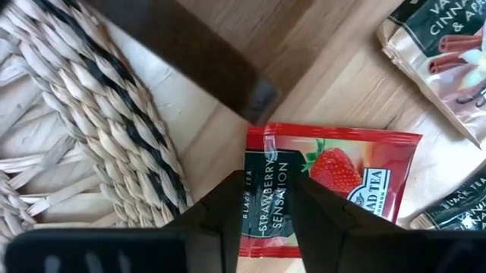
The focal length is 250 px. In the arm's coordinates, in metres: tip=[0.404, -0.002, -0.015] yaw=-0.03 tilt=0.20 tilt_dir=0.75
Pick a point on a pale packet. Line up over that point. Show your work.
Pale packet: at (445, 56)
Where the gripper would land: (267, 181)
Offset right in the image ~ 0.062 m
Offset up in the image ~ 0.052 m
Image right, in the arm's axes = (cos(yaw), sin(yaw)) = (cos(-0.03), sin(-0.03)) = (1.000, -0.030)
Image up, in the arm's axes = (-sin(yaw), cos(yaw)) = (0.030, 1.000)
Move = offset right * image right + offset up * image up = 0.062 * (1.000, -0.030) + 0.052 * (0.030, 1.000) = (0.064, 0.050) m
New position = tip + move = (0.404, -0.002) + (0.064, 0.050) = (0.468, 0.048) m
Distance to move = sqrt(0.064**2 + 0.050**2) = 0.081 m
Lined up already (within 0.02 m)? 0.081 >= 0.02, so no
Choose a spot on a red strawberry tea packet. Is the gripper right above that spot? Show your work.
Red strawberry tea packet: at (334, 168)
Where the gripper would land: (267, 181)
Offset right in the image ~ 0.026 m
Offset up in the image ~ 0.008 m
Image right, in the arm's axes = (cos(yaw), sin(yaw)) = (cos(-0.03), sin(-0.03)) = (1.000, -0.030)
Image up, in the arm's axes = (-sin(yaw), cos(yaw)) = (0.030, 1.000)
Move = offset right * image right + offset up * image up = 0.026 * (1.000, -0.030) + 0.008 * (0.030, 1.000) = (0.026, 0.007) m
New position = tip + move = (0.404, -0.002) + (0.026, 0.007) = (0.430, 0.005) m
Distance to move = sqrt(0.026**2 + 0.007**2) = 0.027 m
Lined up (within 0.02 m)? 0.027 >= 0.02, so no
